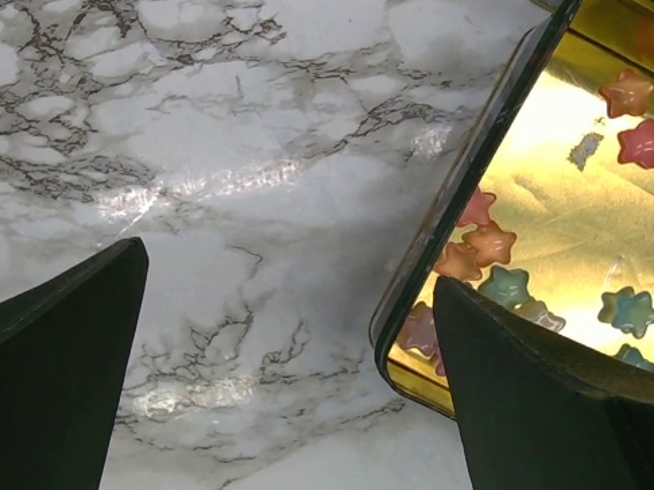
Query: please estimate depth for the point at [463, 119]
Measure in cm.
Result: Estimated at 24 cm.
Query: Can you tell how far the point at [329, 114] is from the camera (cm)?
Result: I'd say 24 cm.
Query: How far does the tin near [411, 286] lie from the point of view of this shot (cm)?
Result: The tin near [411, 286] sits about 20 cm away.
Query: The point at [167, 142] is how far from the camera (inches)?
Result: About 10 in.
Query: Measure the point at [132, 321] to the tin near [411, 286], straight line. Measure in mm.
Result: Roughly 102 mm in a straight line.
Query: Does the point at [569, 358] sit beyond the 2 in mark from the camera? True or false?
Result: true
